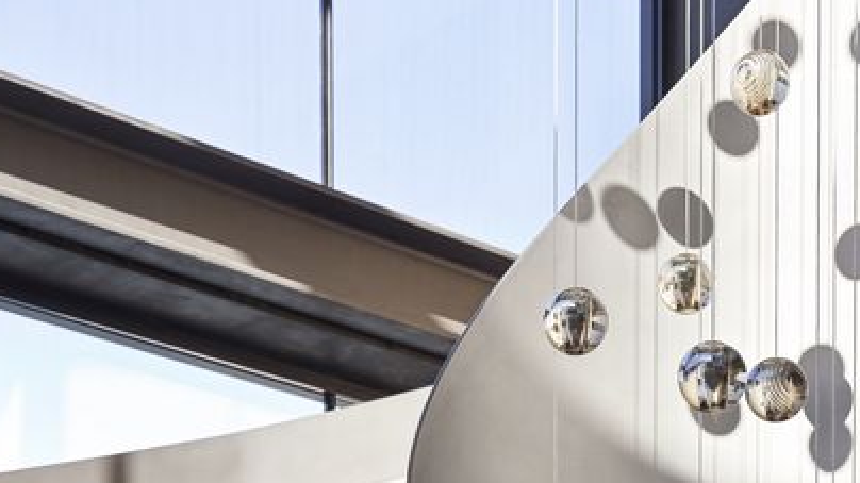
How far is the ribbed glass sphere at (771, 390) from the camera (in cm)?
295.9
